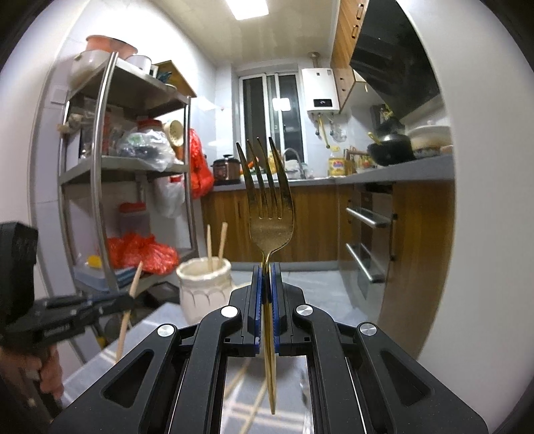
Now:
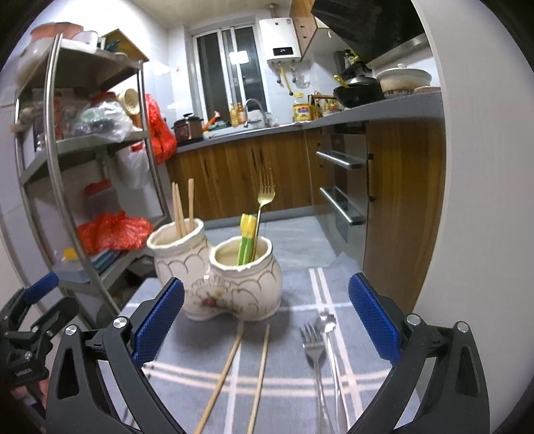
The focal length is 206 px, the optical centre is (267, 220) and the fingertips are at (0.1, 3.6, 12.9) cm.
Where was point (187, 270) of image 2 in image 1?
[209, 303]
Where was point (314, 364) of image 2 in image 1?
[307, 403]
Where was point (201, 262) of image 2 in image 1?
[223, 298]
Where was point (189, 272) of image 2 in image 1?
[211, 305]
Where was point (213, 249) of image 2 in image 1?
[235, 288]
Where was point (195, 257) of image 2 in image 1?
[218, 293]
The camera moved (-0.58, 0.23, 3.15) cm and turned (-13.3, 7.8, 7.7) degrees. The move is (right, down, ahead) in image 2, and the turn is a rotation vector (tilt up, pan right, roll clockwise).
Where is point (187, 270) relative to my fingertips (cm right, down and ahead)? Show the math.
In image 1: (209, 303)
Lens distortion: small
Without the rotation = (209, 303) rotated by (13.3, -7.8, -7.7) degrees = (191, 262)
Shift in y = 262 - 270 = -8 px, too small to triangulate
Estimated depth: about 23.1 cm
Right of the camera: about -9.6 cm
Down from the camera: about 6.1 cm
From the fingertips = (right, down, depth) - fingertips = (-9.6, 6.1, 23.1) - (0.1, 3.6, 12.9) = (-9.7, 2.5, 10.2) cm
If I closed now, would that point be between the fingertips? no
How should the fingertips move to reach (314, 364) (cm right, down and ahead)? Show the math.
In image 1: (307, 403)
Lens distortion: too large to triangulate
Estimated depth: about 17.6 cm
Right of the camera: about 5.0 cm
Down from the camera: about 15.3 cm
From the fingertips = (right, down, depth) - fingertips = (5.0, 15.3, 17.6) - (0.1, 3.6, 12.9) = (4.9, 11.7, 4.7) cm
If I closed now, would that point be between the fingertips? no
